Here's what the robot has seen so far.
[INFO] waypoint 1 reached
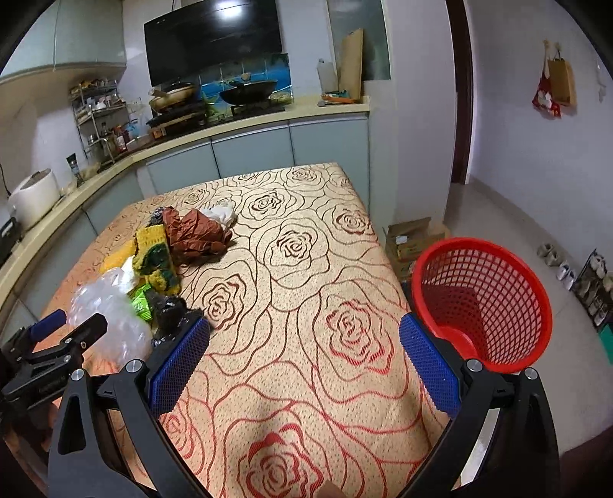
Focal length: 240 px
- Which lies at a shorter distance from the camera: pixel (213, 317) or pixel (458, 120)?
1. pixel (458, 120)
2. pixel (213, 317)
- 2
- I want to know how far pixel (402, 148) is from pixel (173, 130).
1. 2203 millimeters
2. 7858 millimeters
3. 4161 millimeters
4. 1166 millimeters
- 4
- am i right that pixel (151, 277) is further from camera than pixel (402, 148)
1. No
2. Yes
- 1
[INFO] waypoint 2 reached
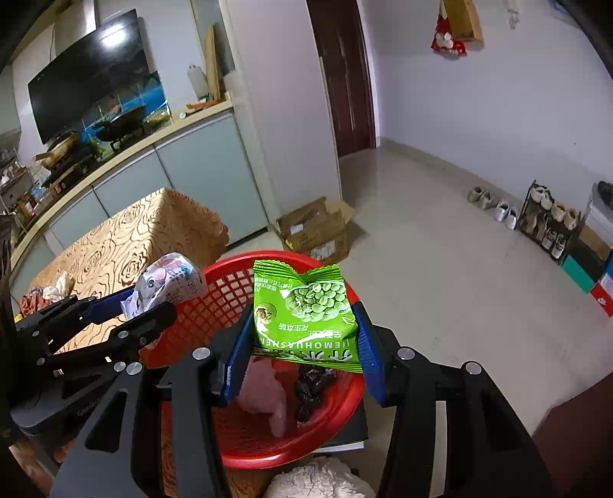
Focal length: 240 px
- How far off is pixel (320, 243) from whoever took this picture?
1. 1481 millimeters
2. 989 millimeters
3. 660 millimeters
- 2
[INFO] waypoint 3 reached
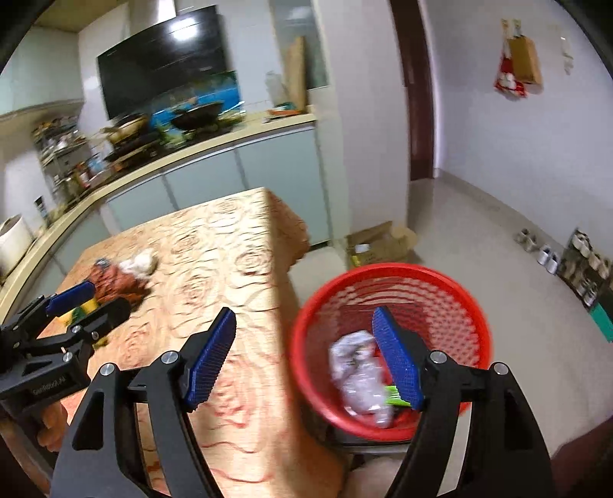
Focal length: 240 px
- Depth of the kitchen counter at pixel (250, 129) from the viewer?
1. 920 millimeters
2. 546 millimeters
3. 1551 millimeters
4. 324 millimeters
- 1
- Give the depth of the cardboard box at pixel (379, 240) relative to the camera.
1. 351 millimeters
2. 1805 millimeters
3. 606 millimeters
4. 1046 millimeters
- 4
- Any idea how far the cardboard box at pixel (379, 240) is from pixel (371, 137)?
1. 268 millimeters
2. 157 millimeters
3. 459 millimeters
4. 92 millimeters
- 3
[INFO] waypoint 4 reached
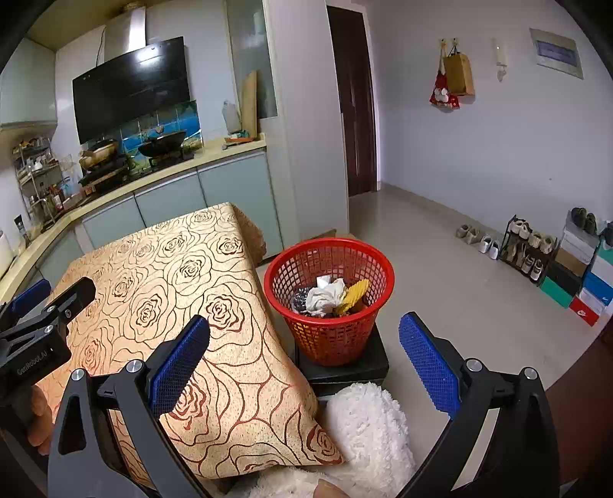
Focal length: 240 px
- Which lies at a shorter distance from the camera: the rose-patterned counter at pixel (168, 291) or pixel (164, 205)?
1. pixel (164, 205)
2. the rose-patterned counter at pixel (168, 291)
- 2
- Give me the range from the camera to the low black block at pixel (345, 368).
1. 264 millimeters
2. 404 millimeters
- 2
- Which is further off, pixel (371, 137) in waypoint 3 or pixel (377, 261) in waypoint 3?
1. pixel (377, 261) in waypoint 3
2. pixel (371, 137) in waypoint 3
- 1
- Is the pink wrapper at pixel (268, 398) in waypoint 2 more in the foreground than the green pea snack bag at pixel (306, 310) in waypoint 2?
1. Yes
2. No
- 2
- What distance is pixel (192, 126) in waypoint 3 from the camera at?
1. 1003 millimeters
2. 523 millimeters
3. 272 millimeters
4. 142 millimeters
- 1
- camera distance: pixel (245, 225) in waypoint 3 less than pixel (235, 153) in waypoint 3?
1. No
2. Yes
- 2
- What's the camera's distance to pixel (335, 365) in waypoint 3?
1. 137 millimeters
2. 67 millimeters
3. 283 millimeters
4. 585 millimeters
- 3
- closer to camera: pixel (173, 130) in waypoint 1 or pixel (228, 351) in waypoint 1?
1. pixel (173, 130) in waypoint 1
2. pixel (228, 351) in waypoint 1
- 2
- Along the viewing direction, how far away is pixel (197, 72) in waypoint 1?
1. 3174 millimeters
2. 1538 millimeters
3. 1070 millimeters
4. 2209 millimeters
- 3
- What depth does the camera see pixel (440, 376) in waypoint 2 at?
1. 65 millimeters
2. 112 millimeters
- 1
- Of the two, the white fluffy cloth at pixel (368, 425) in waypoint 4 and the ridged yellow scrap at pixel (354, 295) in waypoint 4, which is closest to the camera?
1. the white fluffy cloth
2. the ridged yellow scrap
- 1
